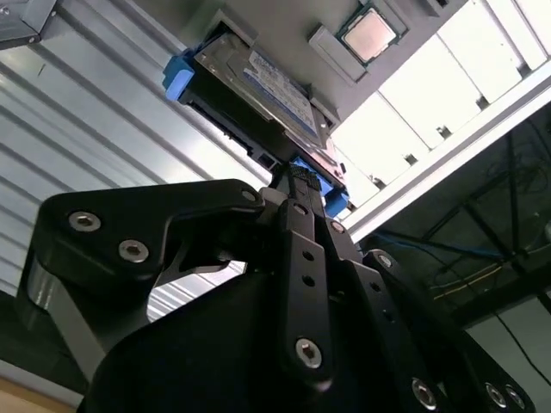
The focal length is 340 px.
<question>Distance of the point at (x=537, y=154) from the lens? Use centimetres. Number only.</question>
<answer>119.3</answer>
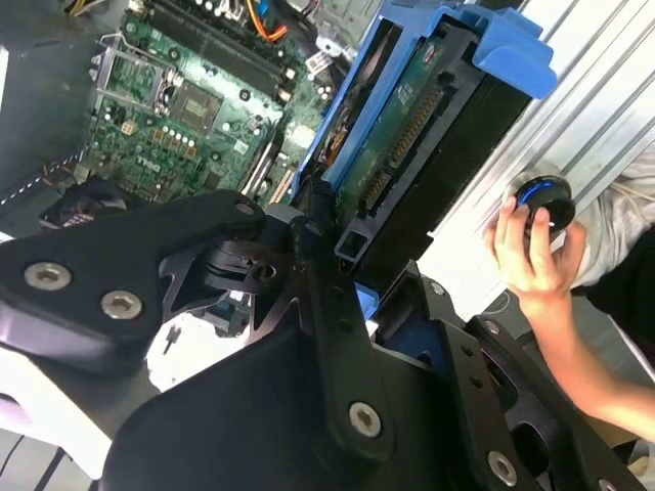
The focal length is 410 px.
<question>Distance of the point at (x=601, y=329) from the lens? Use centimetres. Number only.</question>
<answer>174.7</answer>
